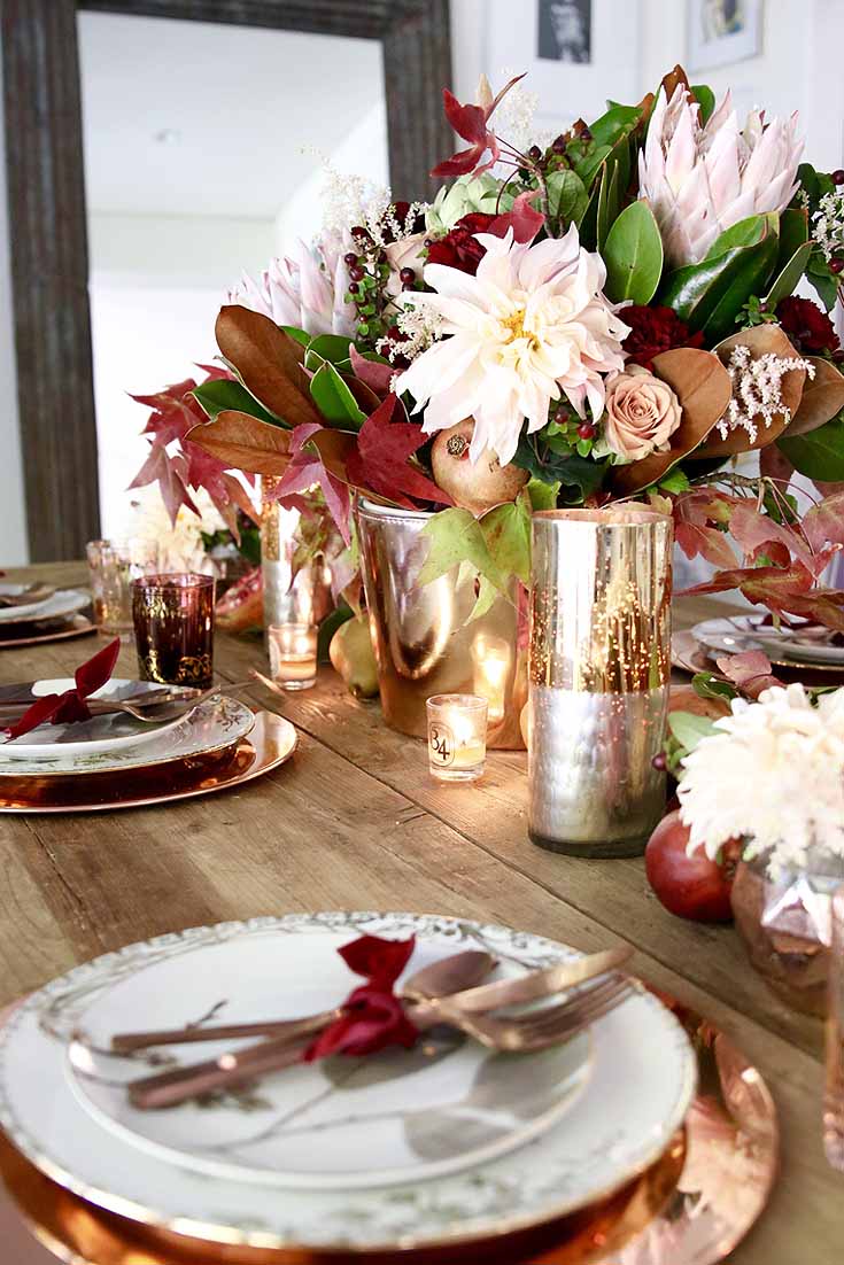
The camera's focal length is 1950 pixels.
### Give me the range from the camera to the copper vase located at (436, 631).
152.8 centimeters

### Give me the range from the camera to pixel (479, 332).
128.5 centimeters

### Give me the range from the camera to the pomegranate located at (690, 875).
113.7 centimeters

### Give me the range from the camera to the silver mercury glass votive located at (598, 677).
124.3 centimeters

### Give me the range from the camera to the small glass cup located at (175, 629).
170.8 centimeters

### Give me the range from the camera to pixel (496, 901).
118.9 centimeters

